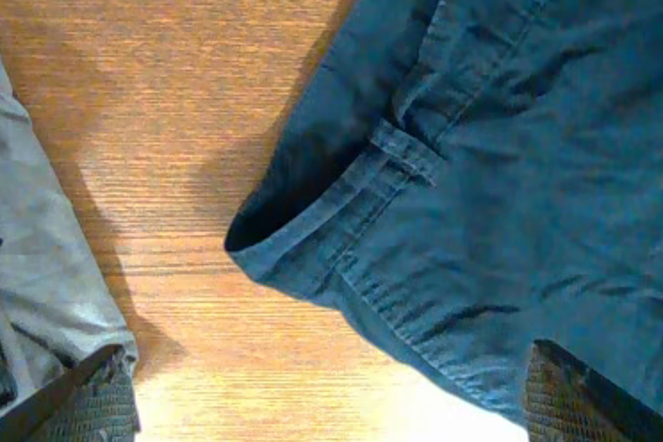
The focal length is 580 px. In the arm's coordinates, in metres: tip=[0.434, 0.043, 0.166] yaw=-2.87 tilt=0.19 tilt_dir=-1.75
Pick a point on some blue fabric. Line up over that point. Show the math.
Blue fabric: at (587, 161)
Where the gripper would land: (301, 136)
Gap right in the image ~ 0.129 m
Gap up in the image ~ -0.010 m
Image right, in the arm's axes = (cos(yaw), sin(yaw)) = (cos(-2.87), sin(-2.87)) = (-0.963, -0.268)
Image up, in the arm's axes = (-sin(yaw), cos(yaw)) = (0.268, -0.963)
Move = gap right * image right + gap up * image up = 0.129 * (-0.963, -0.268) + (-0.010) * (0.268, -0.963) = (-0.127, -0.025) m
New position = tip + move = (0.434, 0.043) + (-0.127, -0.025) = (0.307, 0.018) m
Length of the move = sqrt((-0.127)**2 + (-0.025)**2) = 0.129 m
Lined up before the move (within 0.02 m)? 0.129 >= 0.02, so no
